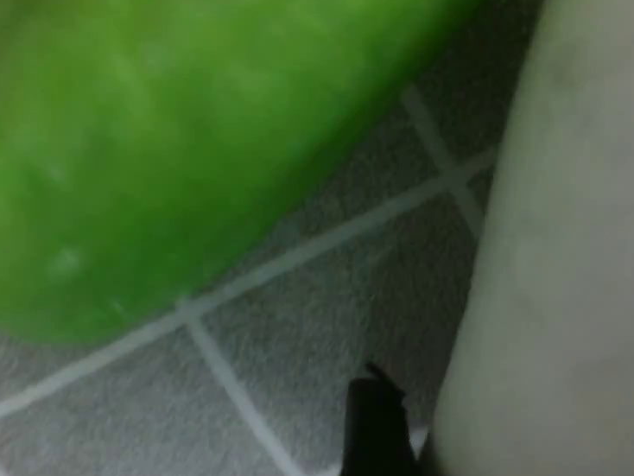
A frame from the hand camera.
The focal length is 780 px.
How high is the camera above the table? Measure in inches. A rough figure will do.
The camera is at 5 inches.
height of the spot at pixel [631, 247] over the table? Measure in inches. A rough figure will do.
It's 2 inches up.
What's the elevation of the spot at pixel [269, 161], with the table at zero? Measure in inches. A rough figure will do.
It's 1 inch up.
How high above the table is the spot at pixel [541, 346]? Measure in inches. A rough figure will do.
Its height is 2 inches.
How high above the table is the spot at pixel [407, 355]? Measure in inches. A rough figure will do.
Its height is 0 inches.
